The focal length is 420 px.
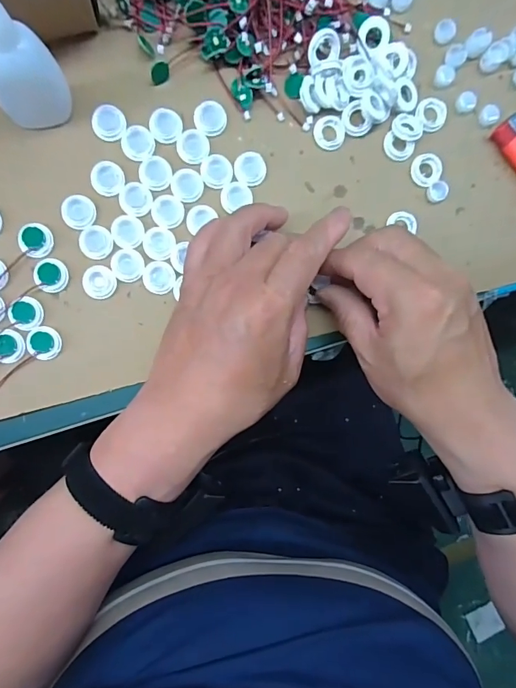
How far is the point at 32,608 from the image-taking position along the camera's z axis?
8.97 inches

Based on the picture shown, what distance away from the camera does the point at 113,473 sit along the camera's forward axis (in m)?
0.248

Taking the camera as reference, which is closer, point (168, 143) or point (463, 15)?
point (168, 143)

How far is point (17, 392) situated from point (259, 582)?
0.221 meters

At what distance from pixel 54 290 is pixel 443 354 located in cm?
25.5

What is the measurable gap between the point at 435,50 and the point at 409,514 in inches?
15.25

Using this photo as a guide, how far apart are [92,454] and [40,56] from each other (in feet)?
0.783

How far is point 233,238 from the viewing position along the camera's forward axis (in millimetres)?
276

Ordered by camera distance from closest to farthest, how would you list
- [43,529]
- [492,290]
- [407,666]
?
[43,529], [407,666], [492,290]

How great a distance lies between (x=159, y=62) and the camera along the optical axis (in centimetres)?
31.7

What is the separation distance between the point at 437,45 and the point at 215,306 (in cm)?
26.9

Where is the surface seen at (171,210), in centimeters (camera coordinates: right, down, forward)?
(-6.4, -9.2, 31.5)

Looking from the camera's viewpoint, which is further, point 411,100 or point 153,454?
point 411,100

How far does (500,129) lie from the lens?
1.163ft

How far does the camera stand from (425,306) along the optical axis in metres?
0.248

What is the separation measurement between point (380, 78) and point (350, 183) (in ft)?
0.229

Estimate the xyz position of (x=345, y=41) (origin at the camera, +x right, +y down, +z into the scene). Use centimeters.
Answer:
(5.9, -21.1, 34.2)

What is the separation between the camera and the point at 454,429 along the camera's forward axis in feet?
0.859

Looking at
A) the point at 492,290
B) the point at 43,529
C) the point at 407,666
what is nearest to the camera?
the point at 43,529

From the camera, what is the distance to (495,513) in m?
0.269

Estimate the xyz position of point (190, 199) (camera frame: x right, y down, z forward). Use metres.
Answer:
(-0.050, -0.100, 0.317)

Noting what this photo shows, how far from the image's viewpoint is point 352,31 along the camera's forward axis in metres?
0.342

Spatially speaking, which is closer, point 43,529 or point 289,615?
point 43,529
